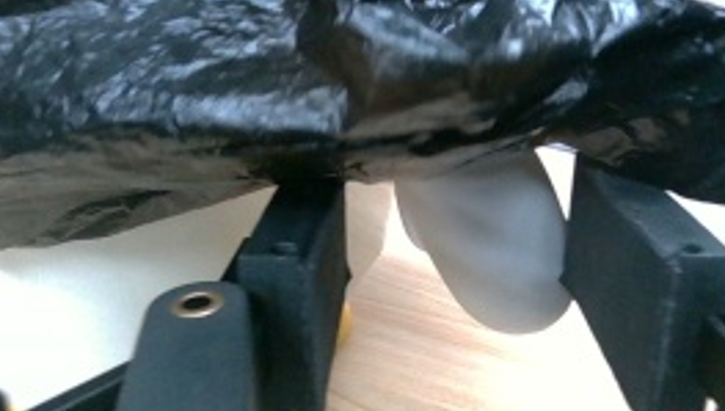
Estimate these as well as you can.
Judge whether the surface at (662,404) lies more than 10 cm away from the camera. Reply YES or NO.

NO.

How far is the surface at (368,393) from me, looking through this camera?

28.1 cm.

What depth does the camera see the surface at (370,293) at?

32.6 cm.

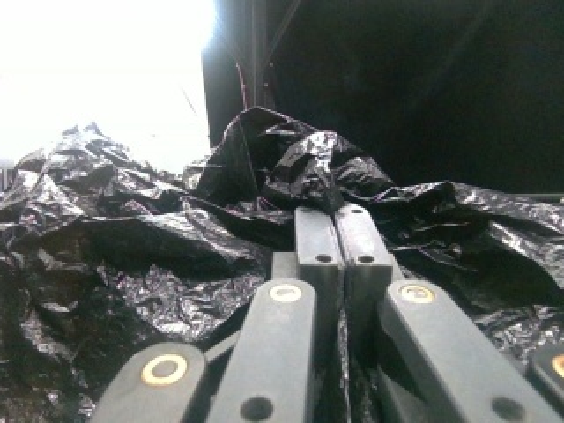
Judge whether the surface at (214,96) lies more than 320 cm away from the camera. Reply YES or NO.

NO.

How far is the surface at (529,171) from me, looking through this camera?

96.6 cm.

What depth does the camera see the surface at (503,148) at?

100.9 cm.

